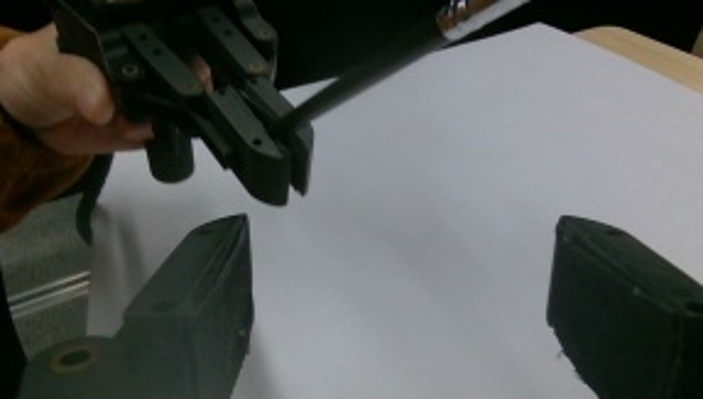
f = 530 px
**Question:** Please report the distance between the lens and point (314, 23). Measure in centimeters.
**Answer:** Somewhere near 87.9 centimeters.

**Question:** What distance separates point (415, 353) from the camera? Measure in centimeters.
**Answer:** It's about 27.4 centimeters away.

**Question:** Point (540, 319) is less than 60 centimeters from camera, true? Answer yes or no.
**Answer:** yes

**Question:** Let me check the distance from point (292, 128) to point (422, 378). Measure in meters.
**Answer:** It comes to 0.153 meters.

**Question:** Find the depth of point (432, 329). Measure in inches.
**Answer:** 11.2 inches.

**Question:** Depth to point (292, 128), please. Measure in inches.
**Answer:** I'd estimate 6.8 inches.

